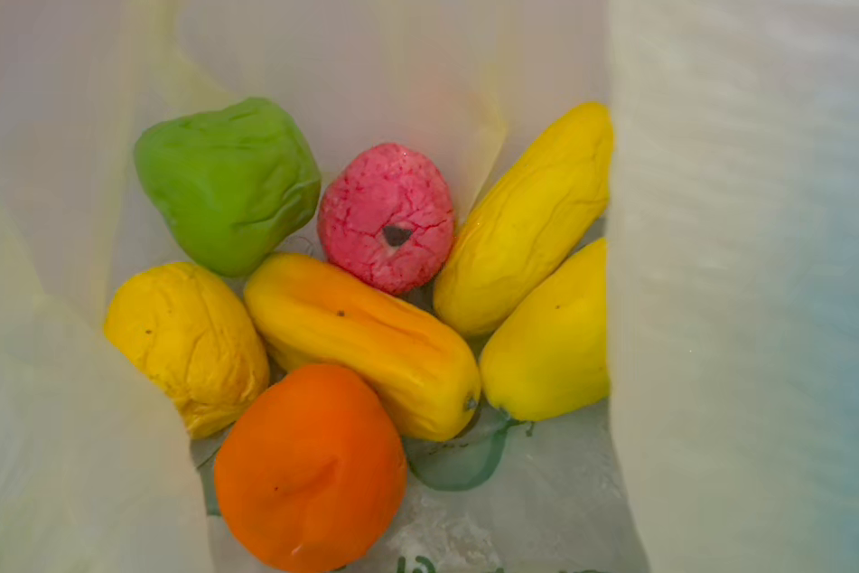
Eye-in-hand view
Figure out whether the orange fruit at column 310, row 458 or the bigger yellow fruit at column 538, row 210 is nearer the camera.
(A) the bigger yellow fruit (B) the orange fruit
(B)
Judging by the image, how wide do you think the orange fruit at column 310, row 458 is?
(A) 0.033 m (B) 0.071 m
(B)
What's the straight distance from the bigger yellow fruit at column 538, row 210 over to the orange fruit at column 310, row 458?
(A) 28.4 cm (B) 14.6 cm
(B)
